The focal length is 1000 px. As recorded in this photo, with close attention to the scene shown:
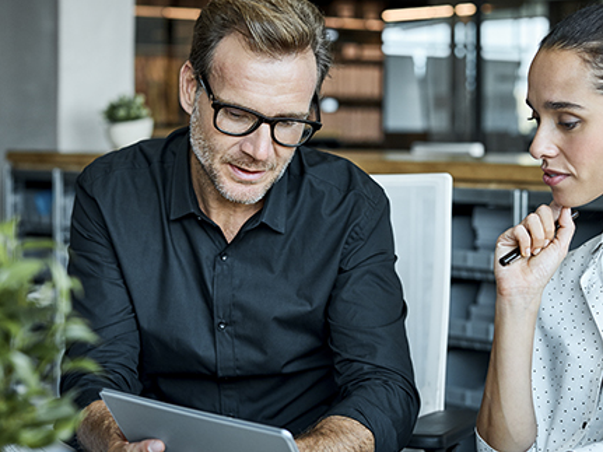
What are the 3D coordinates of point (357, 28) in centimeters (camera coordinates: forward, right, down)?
(986, 56, -196)

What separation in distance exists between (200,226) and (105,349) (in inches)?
10.2

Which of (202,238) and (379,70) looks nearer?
(202,238)

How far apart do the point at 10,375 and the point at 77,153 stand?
362 centimetres

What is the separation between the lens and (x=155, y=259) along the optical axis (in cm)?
170

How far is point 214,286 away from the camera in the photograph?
1657 mm

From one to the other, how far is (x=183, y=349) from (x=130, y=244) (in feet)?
0.66

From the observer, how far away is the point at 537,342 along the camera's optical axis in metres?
1.57

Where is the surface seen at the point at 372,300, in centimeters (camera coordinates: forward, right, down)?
(163, 12, 12)

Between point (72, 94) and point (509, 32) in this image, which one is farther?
point (509, 32)

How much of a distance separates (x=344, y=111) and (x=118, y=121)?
5613 mm

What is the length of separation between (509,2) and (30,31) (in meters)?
5.72

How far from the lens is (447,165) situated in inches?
110

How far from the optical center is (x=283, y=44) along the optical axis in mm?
1575

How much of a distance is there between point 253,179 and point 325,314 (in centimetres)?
26

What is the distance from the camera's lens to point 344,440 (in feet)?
4.59

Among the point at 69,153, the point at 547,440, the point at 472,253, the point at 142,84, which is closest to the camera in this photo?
the point at 547,440

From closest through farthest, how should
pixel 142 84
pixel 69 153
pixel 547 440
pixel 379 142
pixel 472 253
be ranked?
1. pixel 547 440
2. pixel 472 253
3. pixel 69 153
4. pixel 142 84
5. pixel 379 142

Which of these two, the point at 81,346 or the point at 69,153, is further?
the point at 69,153

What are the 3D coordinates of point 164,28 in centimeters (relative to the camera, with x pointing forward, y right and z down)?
(883, -121, -174)

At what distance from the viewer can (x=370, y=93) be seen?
32.0 feet

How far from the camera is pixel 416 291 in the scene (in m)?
1.89

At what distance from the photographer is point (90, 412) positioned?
1.46 m
